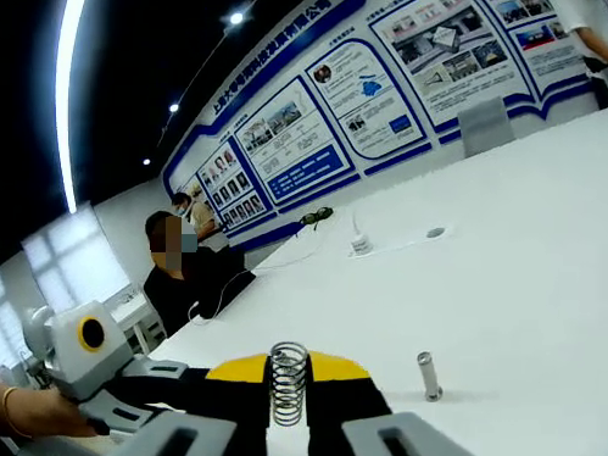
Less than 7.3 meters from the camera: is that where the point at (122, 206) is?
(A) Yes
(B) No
(A) Yes
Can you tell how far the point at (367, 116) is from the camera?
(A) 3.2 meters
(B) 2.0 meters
(B) 2.0 meters
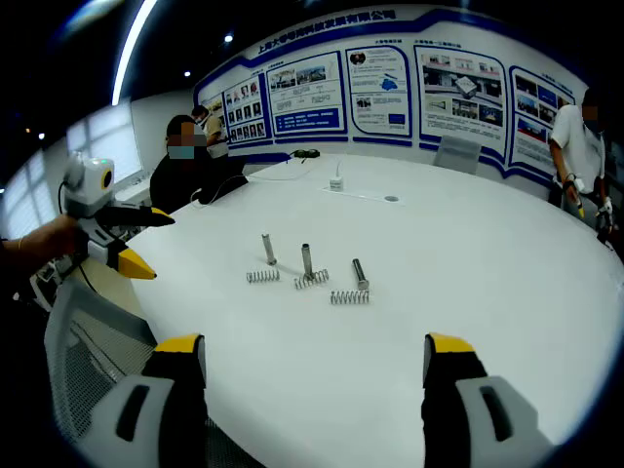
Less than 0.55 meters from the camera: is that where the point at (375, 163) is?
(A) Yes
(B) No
(B) No
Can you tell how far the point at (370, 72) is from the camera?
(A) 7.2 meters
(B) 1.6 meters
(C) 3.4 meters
(B) 1.6 meters
